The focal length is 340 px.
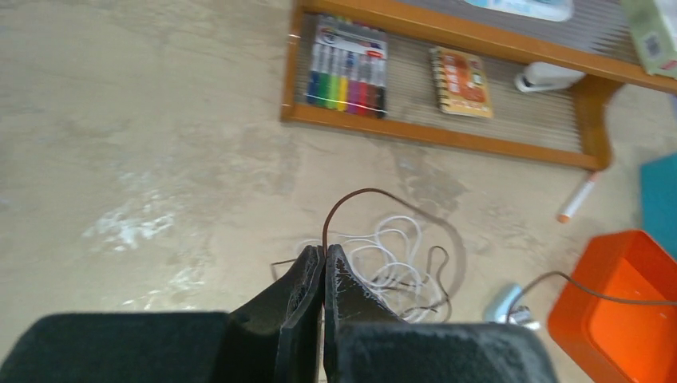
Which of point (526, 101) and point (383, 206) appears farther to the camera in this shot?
point (526, 101)

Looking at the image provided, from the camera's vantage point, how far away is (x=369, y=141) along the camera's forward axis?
0.446 meters

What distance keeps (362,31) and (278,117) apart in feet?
0.536

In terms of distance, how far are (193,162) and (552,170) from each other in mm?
503

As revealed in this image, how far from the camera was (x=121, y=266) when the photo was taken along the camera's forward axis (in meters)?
0.332

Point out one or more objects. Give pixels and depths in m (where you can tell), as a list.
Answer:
- dark cable (362, 191)
- little orange notebook (460, 82): 0.481 m
- marker pack (349, 67): 0.432 m

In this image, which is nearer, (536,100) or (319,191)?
(319,191)

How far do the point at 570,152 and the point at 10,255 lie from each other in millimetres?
683

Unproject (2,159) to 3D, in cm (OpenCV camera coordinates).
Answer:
(-33.2, -3.4, 33.1)

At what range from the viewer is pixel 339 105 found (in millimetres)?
413

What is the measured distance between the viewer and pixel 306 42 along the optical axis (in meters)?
0.432

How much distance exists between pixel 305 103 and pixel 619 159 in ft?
1.748

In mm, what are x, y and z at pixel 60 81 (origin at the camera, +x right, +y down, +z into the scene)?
(-305, -122, 365)

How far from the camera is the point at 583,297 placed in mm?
425

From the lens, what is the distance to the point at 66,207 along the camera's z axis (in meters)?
0.333

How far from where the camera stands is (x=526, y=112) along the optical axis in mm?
534

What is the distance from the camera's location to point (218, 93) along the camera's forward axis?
1.344ft

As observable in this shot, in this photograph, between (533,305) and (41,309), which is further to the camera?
(533,305)
